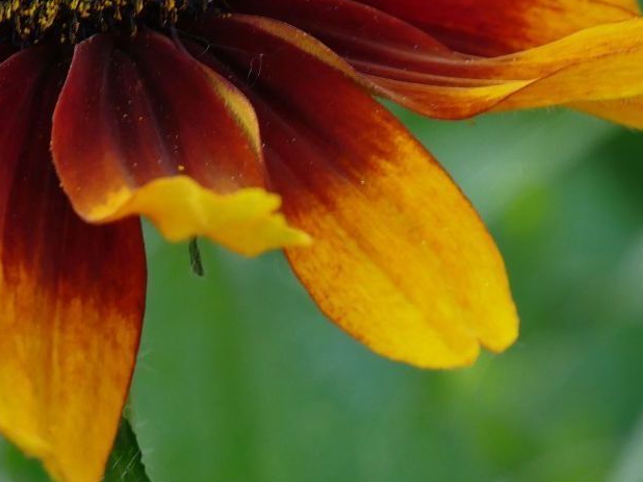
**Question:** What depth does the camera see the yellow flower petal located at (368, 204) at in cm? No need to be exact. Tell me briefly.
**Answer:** 18 centimetres, roughly.

